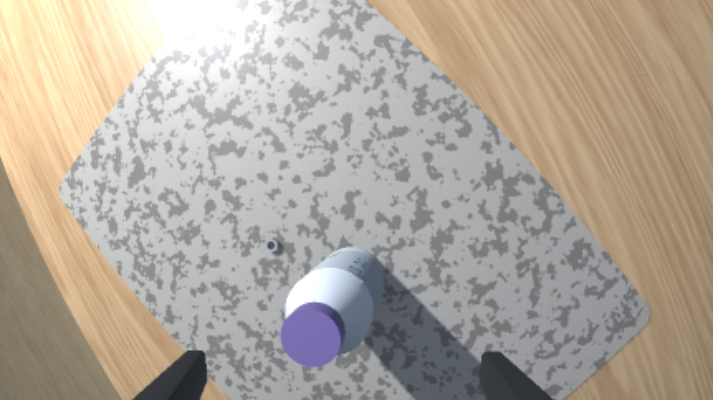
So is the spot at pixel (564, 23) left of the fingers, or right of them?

Right.

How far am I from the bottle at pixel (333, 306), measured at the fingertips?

9.5 cm.

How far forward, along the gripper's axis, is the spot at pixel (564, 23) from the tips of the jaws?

20.1 cm.

